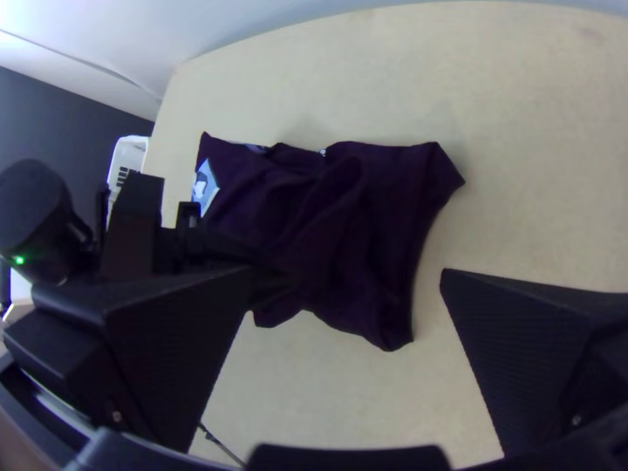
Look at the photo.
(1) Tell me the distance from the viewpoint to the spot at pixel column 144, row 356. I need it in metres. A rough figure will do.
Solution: 0.06 metres from the camera.
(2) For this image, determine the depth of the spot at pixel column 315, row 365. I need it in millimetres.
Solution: Roughly 339 millimetres from the viewpoint.
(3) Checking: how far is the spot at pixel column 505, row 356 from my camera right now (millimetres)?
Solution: The camera is 62 millimetres from the spot at pixel column 505, row 356.
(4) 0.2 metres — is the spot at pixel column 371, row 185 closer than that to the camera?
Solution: No
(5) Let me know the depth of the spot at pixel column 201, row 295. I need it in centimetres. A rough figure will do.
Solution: About 8 centimetres.
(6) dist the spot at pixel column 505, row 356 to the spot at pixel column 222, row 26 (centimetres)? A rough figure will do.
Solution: Estimated: 66 centimetres.
